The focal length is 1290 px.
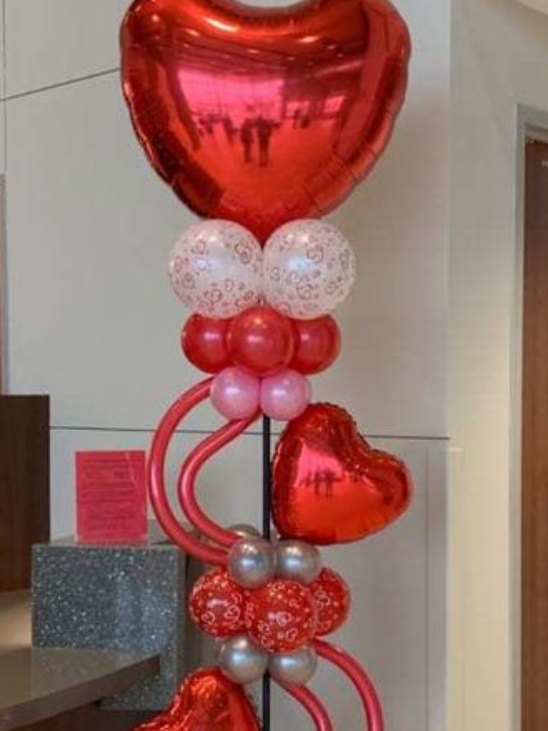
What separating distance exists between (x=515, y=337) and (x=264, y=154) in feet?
3.62

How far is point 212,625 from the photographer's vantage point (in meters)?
2.75

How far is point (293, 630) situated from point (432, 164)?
1.31 meters

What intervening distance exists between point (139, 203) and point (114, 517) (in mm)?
1178

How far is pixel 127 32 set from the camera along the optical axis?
9.32ft

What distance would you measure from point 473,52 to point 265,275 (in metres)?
1.05

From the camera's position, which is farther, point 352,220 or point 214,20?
point 352,220

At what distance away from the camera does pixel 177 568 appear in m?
3.24

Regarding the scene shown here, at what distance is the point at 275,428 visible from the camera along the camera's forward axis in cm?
369

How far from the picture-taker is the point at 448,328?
3.33 meters

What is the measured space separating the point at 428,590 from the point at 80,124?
1.97m

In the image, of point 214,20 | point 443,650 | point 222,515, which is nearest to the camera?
point 214,20

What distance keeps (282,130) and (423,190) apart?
2.41 ft

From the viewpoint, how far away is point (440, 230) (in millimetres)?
3345

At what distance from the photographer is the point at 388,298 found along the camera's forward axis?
136 inches

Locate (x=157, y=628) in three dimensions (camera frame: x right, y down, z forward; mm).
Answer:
(-295, 667, 3230)

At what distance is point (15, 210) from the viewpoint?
4.51 metres

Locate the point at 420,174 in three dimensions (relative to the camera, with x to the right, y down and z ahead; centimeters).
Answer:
(38, -49, 338)

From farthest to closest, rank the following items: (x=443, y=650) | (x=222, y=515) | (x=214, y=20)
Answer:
(x=222, y=515) > (x=443, y=650) > (x=214, y=20)

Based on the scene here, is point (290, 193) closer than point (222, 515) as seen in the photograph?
Yes

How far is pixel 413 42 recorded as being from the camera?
11.2 feet

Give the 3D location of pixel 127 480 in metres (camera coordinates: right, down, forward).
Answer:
(-0.38, 0.30, 3.36)

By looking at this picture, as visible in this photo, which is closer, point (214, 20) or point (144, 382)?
point (214, 20)
